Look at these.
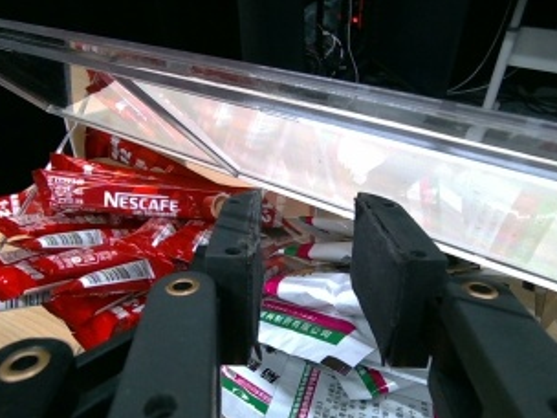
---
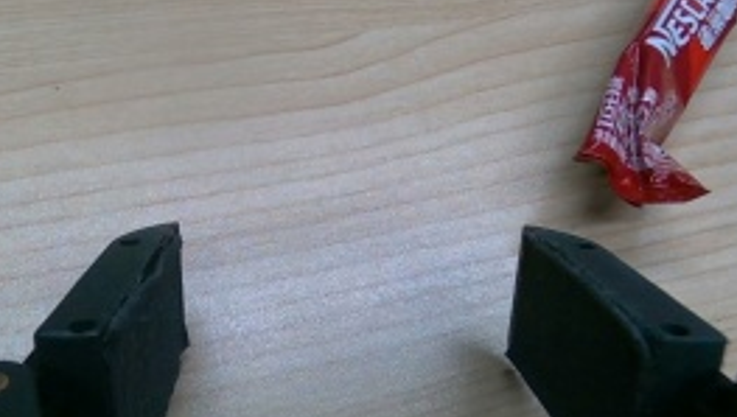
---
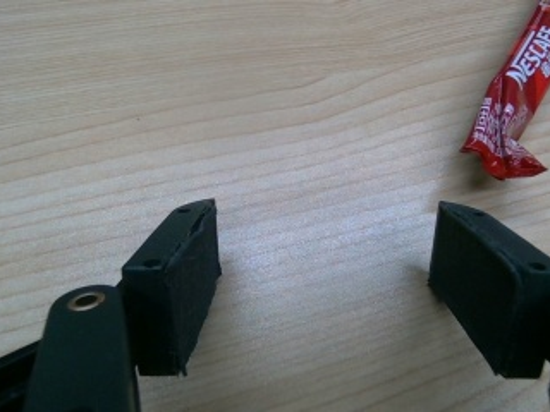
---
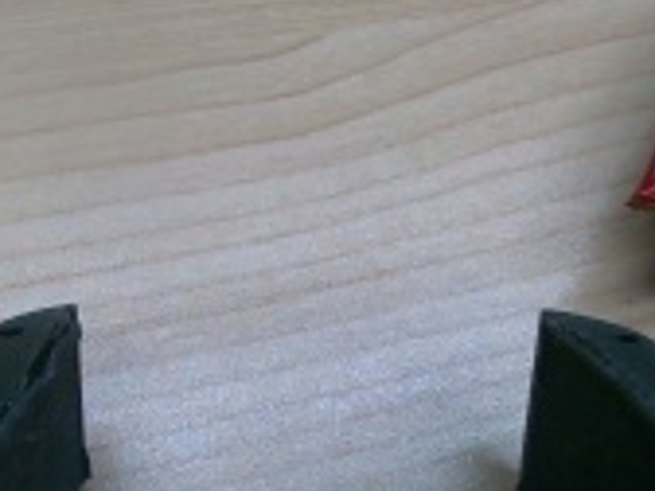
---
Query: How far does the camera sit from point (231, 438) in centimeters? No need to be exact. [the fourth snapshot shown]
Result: approximately 11 cm
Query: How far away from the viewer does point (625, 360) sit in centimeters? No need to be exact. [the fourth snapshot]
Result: approximately 8 cm
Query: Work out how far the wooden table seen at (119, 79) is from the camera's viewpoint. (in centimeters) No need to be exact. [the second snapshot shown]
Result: approximately 13 cm
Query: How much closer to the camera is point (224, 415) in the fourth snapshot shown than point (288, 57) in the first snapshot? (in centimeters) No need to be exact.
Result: 146 cm
